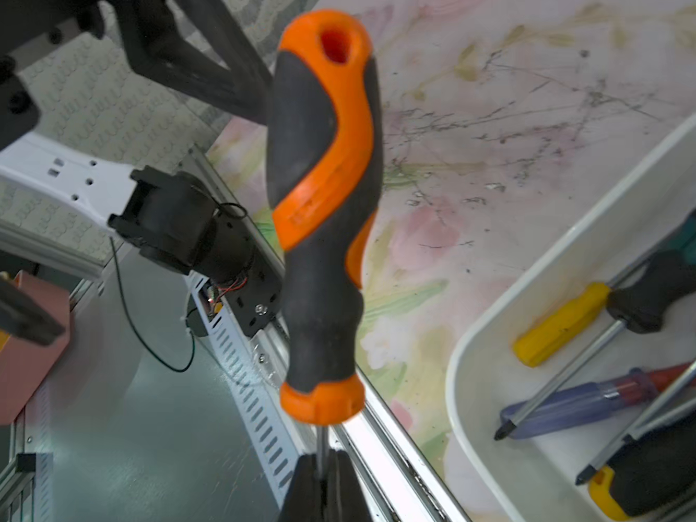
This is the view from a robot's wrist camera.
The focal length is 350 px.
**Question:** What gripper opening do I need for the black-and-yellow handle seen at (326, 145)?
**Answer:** 0.8 inches.

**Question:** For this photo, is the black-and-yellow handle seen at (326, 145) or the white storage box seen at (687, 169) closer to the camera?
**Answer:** The black-and-yellow handle.

